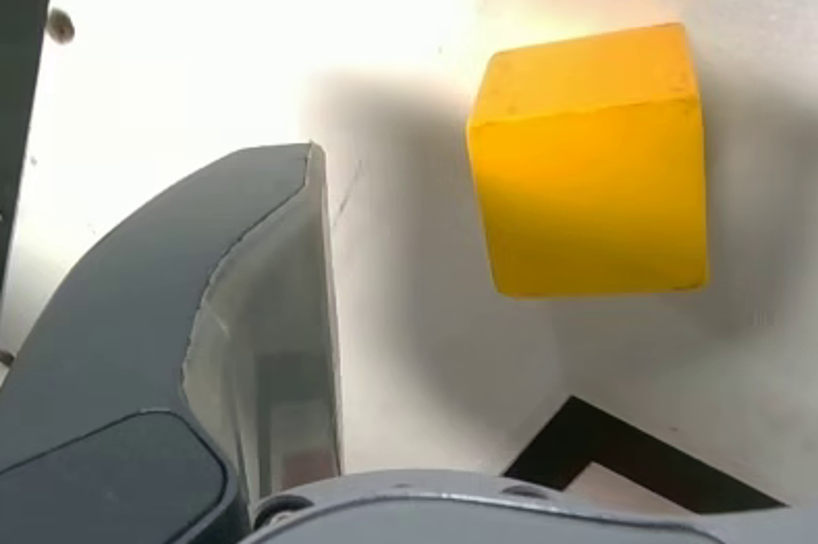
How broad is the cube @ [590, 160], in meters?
About 0.04 meters.

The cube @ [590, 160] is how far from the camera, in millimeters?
About 147 millimeters.

